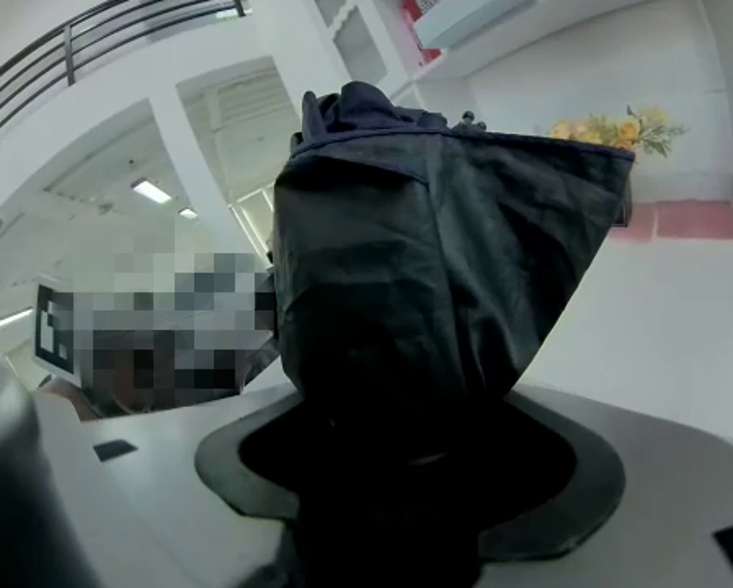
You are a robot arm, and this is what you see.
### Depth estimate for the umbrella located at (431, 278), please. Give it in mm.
77 mm or so.

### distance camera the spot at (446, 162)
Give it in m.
The depth is 0.072 m.

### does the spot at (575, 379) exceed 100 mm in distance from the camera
Yes.

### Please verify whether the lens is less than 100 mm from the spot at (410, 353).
Yes.

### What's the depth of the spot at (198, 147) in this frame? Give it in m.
Maybe 1.385 m.

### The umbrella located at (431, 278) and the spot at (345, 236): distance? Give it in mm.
approx 31 mm

